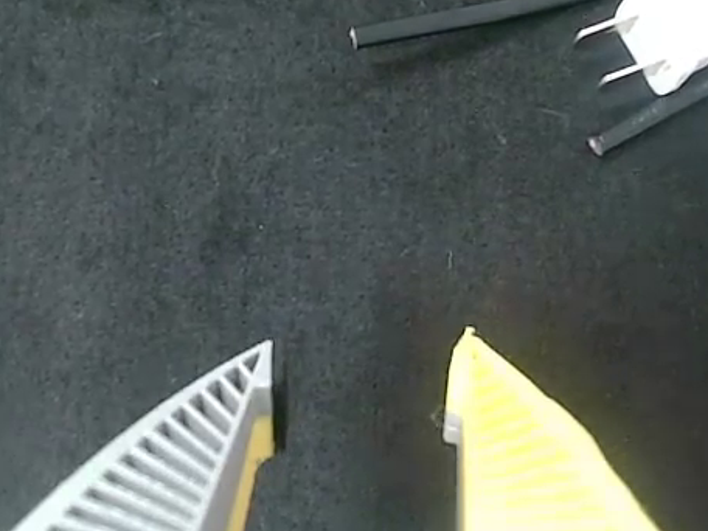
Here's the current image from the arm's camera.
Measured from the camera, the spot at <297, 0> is eighteen centimetres away.
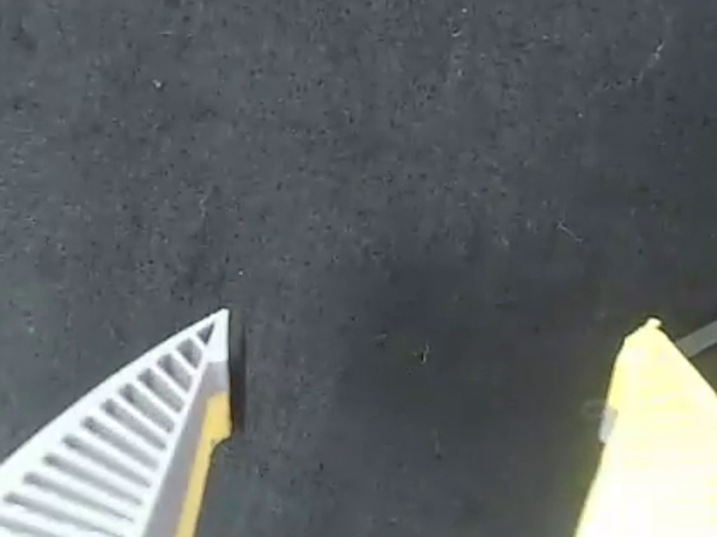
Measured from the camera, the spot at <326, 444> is seventeen centimetres away.
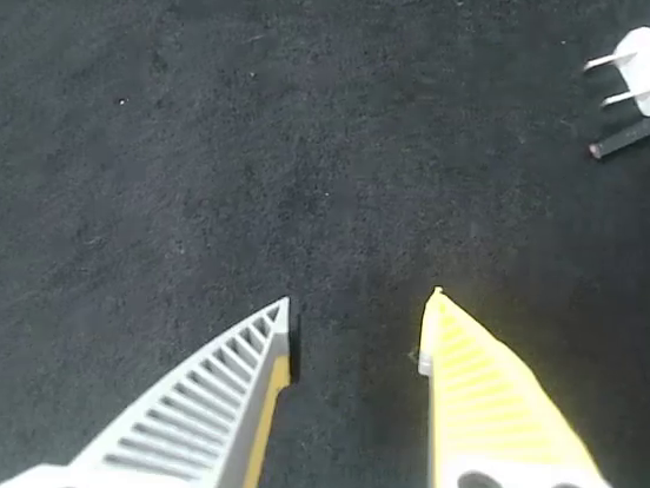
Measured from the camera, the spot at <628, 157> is sixteen centimetres away.
